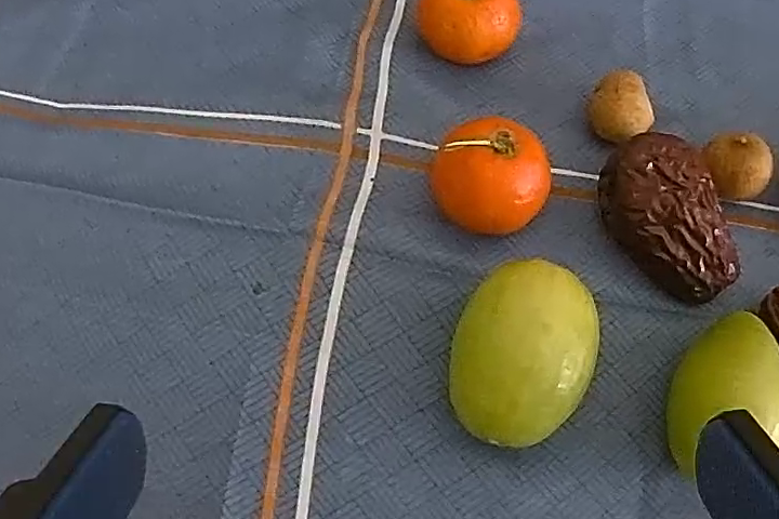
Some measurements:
Relative to the green apple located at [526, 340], is steering to the right a move toward or away from it? -> toward
To centre the green apple in view, should the wrist camera pan right or left? -> right
